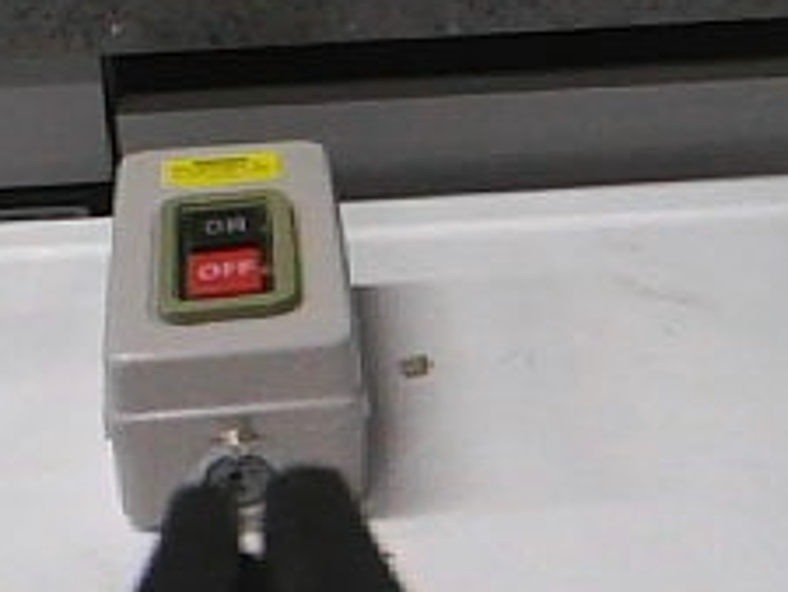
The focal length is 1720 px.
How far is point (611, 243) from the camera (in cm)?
49.9
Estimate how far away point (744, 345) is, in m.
0.449
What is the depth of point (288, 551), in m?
0.098
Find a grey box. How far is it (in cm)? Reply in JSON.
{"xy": [236, 320], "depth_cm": 38.5}
